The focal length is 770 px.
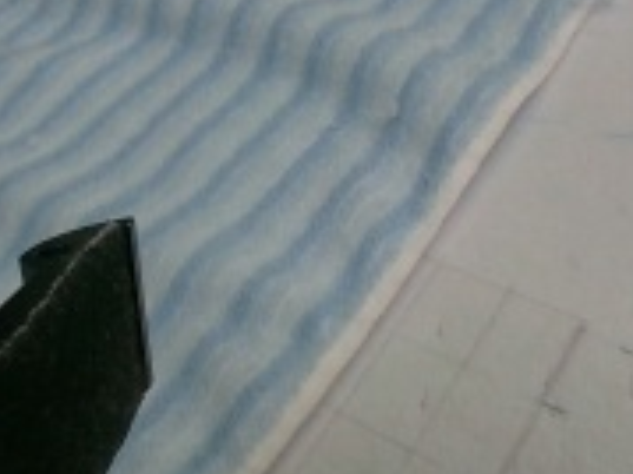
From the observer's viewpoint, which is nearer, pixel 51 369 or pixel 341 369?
pixel 51 369

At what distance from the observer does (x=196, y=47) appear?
0.912 ft

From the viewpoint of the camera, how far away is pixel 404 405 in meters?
0.176

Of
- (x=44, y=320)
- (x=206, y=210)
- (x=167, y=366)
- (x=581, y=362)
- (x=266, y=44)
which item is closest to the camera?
(x=44, y=320)

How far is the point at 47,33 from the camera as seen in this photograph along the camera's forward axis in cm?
30.4

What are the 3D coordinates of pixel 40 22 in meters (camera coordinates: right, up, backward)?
(-0.108, 0.085, -0.310)

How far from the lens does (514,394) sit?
0.566 ft

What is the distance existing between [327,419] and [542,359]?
0.052 m

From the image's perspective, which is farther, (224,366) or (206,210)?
(206,210)

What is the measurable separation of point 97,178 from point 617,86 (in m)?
0.163

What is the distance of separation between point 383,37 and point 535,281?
112 millimetres

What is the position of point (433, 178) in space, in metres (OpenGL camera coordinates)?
(0.034, 0.017, -0.219)

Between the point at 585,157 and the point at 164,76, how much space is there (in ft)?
0.475

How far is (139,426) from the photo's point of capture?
18.4cm

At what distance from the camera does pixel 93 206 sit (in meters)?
0.235

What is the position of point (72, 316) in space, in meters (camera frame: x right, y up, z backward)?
(-0.027, -0.009, -0.086)

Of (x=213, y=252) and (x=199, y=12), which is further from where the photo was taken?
(x=199, y=12)

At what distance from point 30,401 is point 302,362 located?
0.115 metres

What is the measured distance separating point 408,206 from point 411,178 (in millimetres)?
11

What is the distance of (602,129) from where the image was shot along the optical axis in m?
0.220

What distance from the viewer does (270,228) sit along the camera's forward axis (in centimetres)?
21.8

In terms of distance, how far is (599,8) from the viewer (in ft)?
0.832

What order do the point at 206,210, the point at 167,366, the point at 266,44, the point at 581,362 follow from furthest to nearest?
the point at 266,44, the point at 206,210, the point at 167,366, the point at 581,362
